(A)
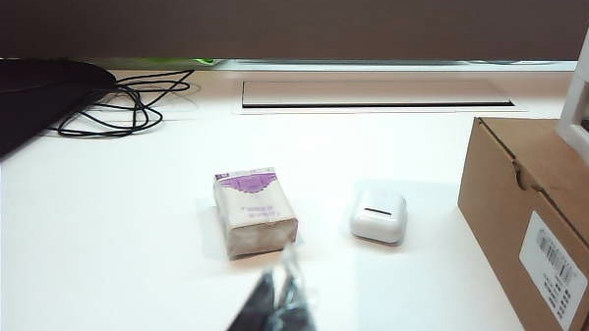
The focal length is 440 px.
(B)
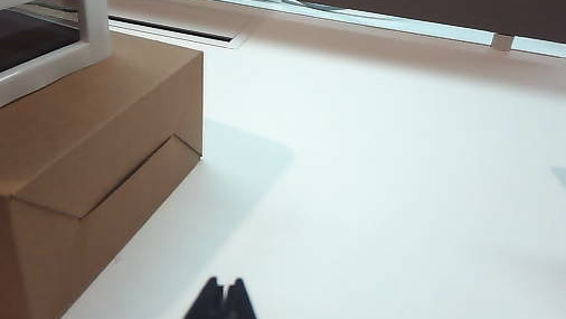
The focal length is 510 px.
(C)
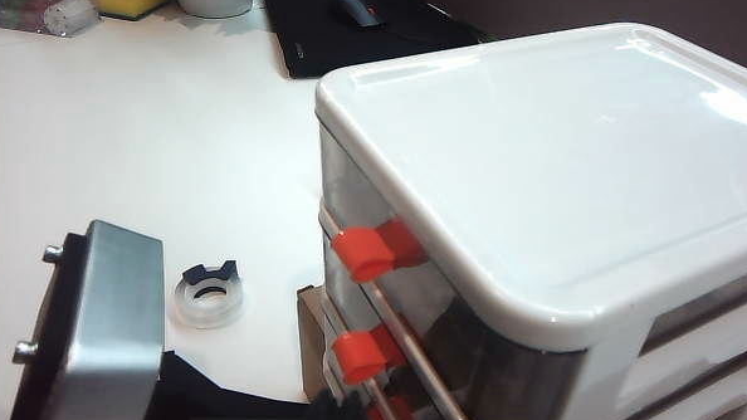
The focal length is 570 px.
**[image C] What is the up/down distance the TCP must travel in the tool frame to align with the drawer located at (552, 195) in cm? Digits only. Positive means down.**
-0.1

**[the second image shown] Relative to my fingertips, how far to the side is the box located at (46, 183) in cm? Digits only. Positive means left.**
9.5

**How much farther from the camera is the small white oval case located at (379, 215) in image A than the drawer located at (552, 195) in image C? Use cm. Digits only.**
19.5

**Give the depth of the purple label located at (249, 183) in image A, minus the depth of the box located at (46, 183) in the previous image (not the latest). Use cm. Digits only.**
14.1

